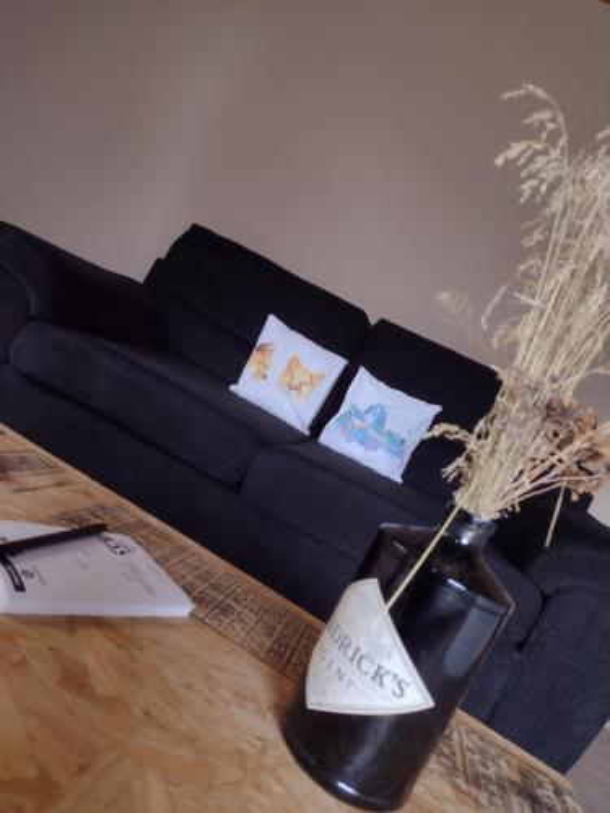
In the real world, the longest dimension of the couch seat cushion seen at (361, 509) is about 0.83 m.
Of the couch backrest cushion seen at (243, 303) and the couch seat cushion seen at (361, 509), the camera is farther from the couch backrest cushion.
